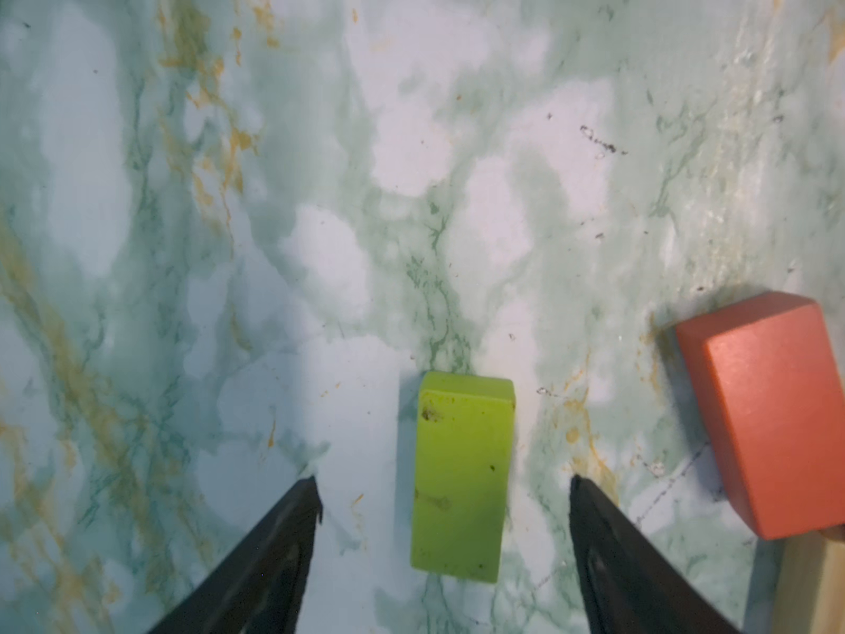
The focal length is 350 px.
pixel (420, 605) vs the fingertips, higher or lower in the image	lower
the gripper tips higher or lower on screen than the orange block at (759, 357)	lower
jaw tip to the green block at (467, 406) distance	2.4 centimetres
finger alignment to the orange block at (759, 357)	right 8.3 centimetres, up 3.4 centimetres
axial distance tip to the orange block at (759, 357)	1.2 centimetres
